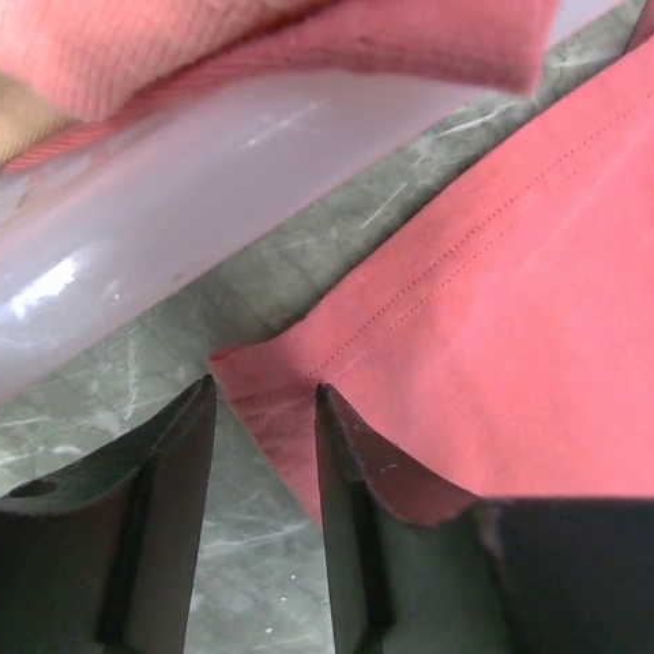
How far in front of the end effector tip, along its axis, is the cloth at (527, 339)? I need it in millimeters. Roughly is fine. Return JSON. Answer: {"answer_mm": 39}
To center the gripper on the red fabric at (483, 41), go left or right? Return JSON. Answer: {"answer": "right"}
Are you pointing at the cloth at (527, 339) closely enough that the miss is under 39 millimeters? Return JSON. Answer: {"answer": false}
